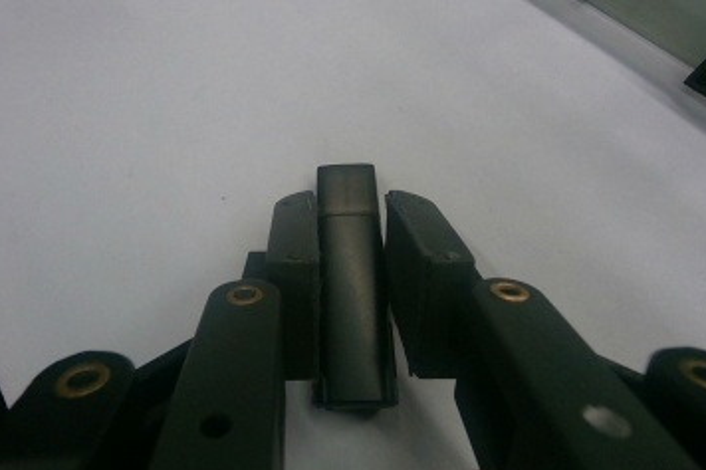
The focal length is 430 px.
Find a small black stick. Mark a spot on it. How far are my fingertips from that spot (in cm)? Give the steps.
Where the fingertips would meet: pixel (354, 262), depth: about 11.2 cm
Small black stick: pixel (352, 276), depth: about 9.3 cm
Ahead = object depth - fingertip depth = 9.3 - 11.2 = -1.9 cm
Right of the fingertips: about -0.2 cm
Down from the fingertips: about 0.2 cm
Total distance = sqrt(ahead^2 + right^2 + down^2) = sqrt((-1.9)^2 + (-0.2)^2 + 0.2^2) = 1.9 cm
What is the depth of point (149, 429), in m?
0.064
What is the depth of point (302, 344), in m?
0.081
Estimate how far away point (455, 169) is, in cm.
12.3
